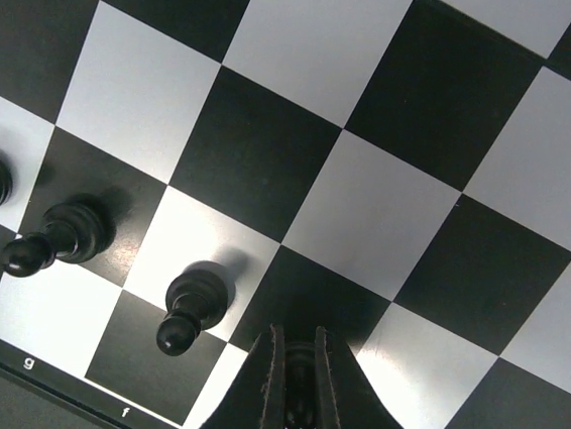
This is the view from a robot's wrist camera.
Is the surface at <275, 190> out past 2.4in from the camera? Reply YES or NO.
YES
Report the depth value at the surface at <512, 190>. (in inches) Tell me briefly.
Roughly 3.6in.
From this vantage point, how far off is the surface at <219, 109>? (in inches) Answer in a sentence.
The camera is 3.6in from the surface at <219, 109>.
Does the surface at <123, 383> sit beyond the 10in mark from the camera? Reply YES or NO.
NO
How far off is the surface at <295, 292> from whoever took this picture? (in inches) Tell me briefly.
Roughly 4.0in.
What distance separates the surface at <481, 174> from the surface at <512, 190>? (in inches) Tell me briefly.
~0.3in
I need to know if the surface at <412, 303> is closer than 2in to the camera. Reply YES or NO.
NO
